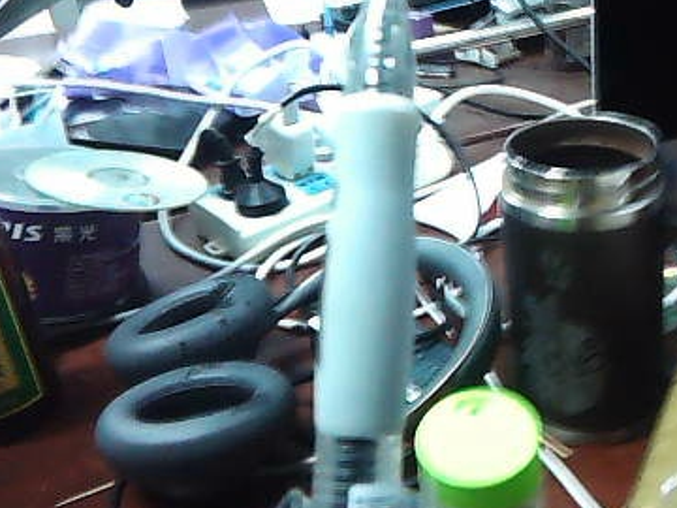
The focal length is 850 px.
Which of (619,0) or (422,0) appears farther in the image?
(422,0)

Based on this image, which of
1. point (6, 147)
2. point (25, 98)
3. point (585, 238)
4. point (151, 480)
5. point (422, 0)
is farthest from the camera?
point (422, 0)

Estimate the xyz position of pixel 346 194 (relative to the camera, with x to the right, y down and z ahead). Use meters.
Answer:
(0.001, -0.007, 0.104)

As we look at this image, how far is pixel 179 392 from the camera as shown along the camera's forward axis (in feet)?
1.525

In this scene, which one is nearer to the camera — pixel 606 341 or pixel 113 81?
pixel 606 341

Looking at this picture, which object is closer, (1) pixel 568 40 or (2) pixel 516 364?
(2) pixel 516 364

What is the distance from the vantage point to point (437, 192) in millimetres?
715

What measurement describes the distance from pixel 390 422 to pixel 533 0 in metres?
0.923

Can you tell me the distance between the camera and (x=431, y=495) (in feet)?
1.148

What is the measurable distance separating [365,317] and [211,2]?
933mm

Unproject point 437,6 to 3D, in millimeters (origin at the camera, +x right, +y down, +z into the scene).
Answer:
(126, -319, 1078)

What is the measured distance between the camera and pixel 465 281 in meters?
0.502

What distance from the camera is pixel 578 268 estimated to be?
39.4 centimetres

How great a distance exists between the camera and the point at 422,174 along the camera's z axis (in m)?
0.720

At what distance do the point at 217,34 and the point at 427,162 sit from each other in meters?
0.330

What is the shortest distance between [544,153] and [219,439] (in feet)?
0.688

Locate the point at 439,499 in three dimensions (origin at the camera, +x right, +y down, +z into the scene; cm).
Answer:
(4.0, 9.7, 34.6)

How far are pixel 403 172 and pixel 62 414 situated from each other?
0.480 m

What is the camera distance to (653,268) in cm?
40.1

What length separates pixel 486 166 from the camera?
29.06 inches

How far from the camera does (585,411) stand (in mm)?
435

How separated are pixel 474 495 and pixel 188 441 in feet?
0.491

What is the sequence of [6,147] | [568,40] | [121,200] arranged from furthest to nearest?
[568,40], [6,147], [121,200]
